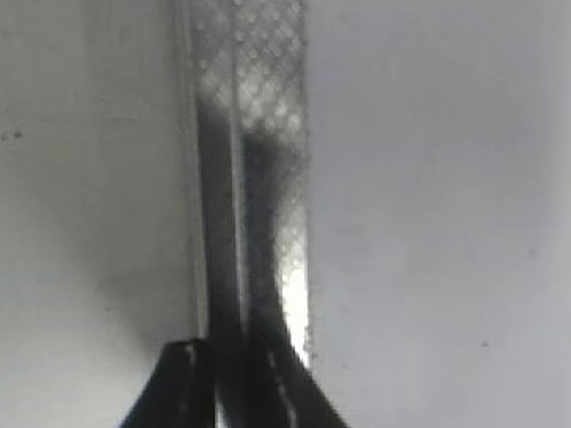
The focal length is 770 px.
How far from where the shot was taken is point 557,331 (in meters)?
0.13

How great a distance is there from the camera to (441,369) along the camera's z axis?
0.13 m

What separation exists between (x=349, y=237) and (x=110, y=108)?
0.04 meters

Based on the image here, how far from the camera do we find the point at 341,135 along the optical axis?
10.9 centimetres

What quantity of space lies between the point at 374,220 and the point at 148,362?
4.1 cm

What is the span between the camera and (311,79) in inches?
4.10

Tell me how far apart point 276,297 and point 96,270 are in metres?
0.03

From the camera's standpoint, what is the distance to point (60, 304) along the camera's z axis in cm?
11.3

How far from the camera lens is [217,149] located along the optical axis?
0.10 meters

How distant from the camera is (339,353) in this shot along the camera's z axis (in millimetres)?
123

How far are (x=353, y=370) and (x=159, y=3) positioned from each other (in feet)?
0.21

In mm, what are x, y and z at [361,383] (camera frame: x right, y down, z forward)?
(12, 27, 126)

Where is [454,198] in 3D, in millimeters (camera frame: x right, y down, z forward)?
(25, -2, 118)

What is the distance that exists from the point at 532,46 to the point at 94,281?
0.07m

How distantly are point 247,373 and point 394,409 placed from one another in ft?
0.09

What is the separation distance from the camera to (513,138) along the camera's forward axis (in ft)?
0.38

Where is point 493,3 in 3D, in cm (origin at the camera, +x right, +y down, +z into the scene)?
(2.9, -2.9, 11.1)

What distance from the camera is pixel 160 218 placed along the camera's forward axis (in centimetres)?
10.7
